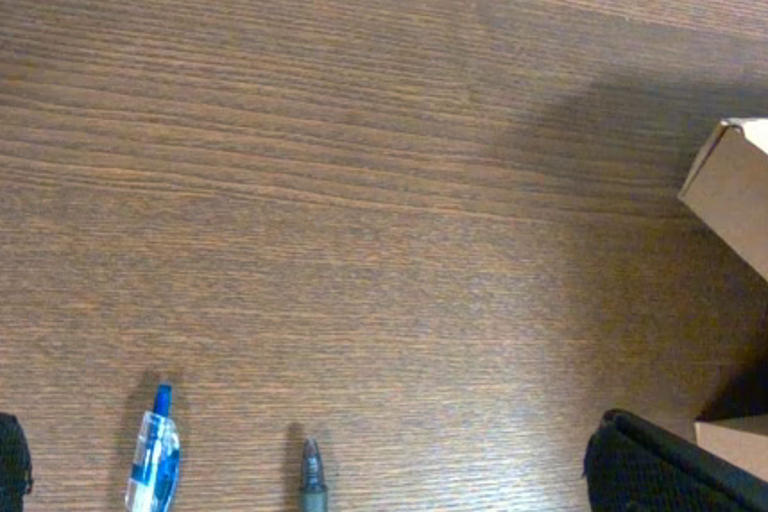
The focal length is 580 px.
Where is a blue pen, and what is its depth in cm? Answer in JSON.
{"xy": [154, 480], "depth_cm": 20.3}
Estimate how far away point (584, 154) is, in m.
0.268
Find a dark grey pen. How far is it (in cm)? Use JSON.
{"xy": [312, 493], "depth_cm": 21.7}
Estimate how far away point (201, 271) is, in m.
0.224
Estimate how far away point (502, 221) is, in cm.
25.4
